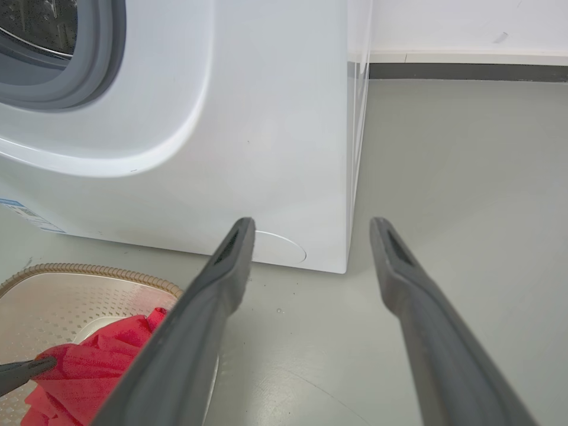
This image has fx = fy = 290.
(1) Pick the farther one: the spot at pixel <122, 397> or the spot at pixel <310, 218>.
(A) the spot at pixel <122, 397> (B) the spot at pixel <310, 218>
Solution: (B)
(2) depth of the spot at pixel <546, 219>
(A) 35 inches (B) 18 inches (C) 127 inches (D) 66 inches
Solution: (B)
(3) How much farther away does the spot at pixel <486, 125> sit than the spot at pixel <457, 210>?
(A) 8 inches (B) 4 inches (C) 17 inches (D) 37 inches
Solution: (B)
(4) How far away does the spot at pixel <19, 167> sit from the point where this was shot?
(A) 15 inches (B) 6 inches (C) 3 inches (D) 9 inches
Solution: (A)
(5) depth from camera for the spot at pixel <41, 293>
(A) 34 inches (B) 17 inches
Solution: (B)
(6) Length of the straight line joining the spot at pixel <457, 210> and the spot at pixel <19, 167>?
(A) 26 inches (B) 12 inches
Solution: (A)
